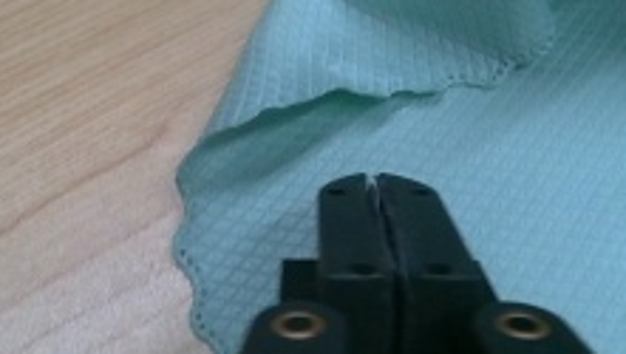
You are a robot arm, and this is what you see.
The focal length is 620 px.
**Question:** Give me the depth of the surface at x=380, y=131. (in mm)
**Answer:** about 128 mm

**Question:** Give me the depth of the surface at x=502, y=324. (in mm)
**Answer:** about 69 mm

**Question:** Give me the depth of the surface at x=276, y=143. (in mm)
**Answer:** about 125 mm

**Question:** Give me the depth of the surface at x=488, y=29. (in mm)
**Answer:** about 130 mm

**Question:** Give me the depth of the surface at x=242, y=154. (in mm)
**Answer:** about 123 mm

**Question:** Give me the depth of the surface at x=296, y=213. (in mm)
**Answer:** about 113 mm

